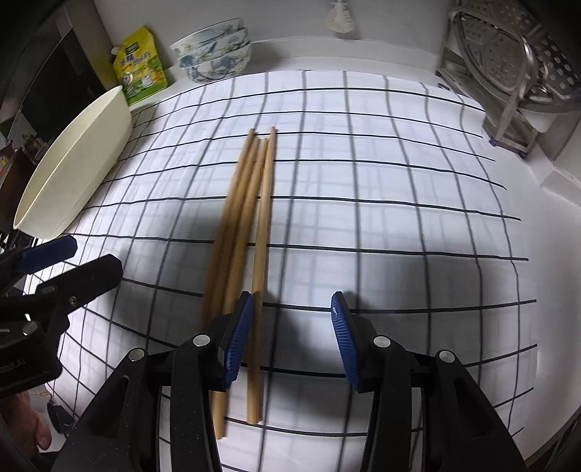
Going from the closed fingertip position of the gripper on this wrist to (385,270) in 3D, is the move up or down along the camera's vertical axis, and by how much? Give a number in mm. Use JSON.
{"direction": "up", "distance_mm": 22}

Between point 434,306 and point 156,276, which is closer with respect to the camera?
point 434,306

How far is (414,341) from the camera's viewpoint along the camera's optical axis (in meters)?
0.110

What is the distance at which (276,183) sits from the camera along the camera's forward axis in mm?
167

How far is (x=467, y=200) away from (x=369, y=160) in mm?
93

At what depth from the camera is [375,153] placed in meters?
0.171

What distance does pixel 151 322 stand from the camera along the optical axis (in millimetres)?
132

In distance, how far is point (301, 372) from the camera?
11.2 centimetres

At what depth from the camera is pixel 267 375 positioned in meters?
0.113

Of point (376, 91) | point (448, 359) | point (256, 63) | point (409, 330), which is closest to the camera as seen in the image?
point (448, 359)

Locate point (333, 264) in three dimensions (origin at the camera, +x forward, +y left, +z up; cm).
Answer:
(13.7, -2.6, -1.0)

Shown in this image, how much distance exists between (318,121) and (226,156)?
97mm

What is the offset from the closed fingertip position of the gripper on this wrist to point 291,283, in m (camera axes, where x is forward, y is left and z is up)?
(0.006, 0.001, 0.014)

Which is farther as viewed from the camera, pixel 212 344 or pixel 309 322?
pixel 309 322

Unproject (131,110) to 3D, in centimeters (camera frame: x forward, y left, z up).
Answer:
(31.5, 34.3, 29.4)

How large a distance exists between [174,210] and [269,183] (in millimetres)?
85

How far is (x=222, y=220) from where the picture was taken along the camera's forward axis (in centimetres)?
15.6

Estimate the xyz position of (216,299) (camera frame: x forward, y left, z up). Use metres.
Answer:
(0.132, 0.048, -0.033)

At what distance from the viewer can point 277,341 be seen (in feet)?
0.399

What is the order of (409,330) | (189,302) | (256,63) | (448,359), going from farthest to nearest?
(256,63)
(189,302)
(409,330)
(448,359)

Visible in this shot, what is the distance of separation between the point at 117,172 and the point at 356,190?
11.30 inches

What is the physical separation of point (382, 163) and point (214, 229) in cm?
14.4

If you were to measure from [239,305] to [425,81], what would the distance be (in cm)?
41.5

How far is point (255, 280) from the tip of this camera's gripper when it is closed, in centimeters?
2.9

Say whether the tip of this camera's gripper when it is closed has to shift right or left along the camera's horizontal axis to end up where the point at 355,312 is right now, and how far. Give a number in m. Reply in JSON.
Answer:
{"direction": "right", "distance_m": 0.036}

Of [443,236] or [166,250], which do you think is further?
[166,250]

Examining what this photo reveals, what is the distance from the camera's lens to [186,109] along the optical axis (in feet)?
0.774
